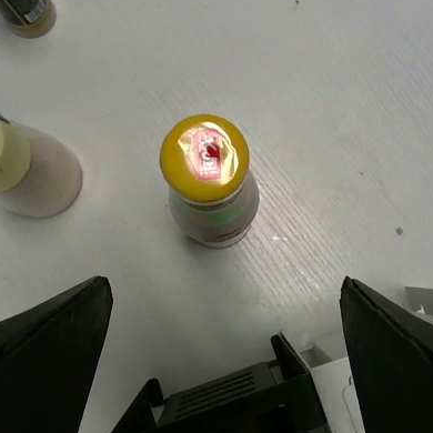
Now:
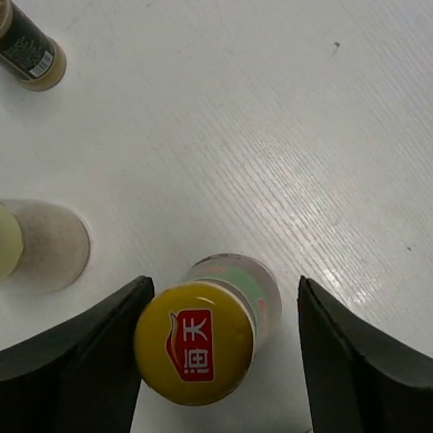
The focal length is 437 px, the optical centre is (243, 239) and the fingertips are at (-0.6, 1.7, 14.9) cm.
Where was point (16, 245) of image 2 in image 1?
[26, 155]
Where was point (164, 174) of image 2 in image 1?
[148, 112]
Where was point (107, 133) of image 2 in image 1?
[95, 76]
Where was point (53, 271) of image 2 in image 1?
[49, 197]
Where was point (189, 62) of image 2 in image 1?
[168, 14]
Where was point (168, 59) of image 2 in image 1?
[149, 11]
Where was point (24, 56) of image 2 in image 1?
out of view
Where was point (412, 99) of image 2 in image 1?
[361, 48]
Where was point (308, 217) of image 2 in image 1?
[275, 147]
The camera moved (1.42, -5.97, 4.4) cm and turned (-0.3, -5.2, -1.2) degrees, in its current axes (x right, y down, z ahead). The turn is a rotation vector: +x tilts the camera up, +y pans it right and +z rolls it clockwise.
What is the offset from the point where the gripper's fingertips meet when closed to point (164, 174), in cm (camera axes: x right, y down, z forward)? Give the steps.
In image 1: (148, 112)
Lens distortion: small
Corrected for the turn = (148, 112) rotated by (0.3, 5.2, 1.2) degrees = (191, 110)
Shift in y = 110 - 174 = -64 px
Pixels from centre = 110 - 239 = -129 px
Depth = (focal length × move down - pixels from centre × move ahead) / shift = (437 × (-5.97) - (-129) × 4.4) / (-64) = (-2608.89 - (-567.6)) / (-64) = -2041.29 / (-64) = 31.9 cm
Right of the camera = (x - centre x) × depth / focal length = (164 - 243) × 31.9 / 437 = -5.8 cm
Down from the camera = (y - centre y) × depth / focal length = (174 - 239) × 31.9 / 437 = -4.7 cm
Offset = (right, down, depth) - fingertips = (-5.8, -4.7, 31.9) - (-0.6, 1.7, 14.9) = (-5.2, -6.4, 17.0) cm
Between the fingers? no
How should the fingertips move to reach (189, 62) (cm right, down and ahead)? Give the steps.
In image 1: (168, 14)
Lens distortion: small
Corrected for the turn = (168, 14) rotated by (0.3, 5.2, 1.2) degrees = (213, 12)
Shift in y = 12 - 62 = -50 px
Pixels from centre = 12 - 239 = -227 px
Depth = (focal length × move down - pixels from centre × move ahead) / shift = (437 × (-5.97) - (-227) × 4.4) / (-50) = (-2608.89 - (-998.8)) / (-50) = -1610.09 / (-50) = 32.2 cm
Right of the camera = (x - centre x) × depth / focal length = (189 - 243) × 32.2 / 437 = -4.0 cm
Down from the camera = (y - centre y) × depth / focal length = (62 - 239) × 32.2 / 437 = -13.0 cm
Offset = (right, down, depth) - fingertips = (-4.0, -13.0, 32.2) - (-0.6, 1.7, 14.9) = (-3.4, -14.7, 17.3) cm
Between the fingers? no
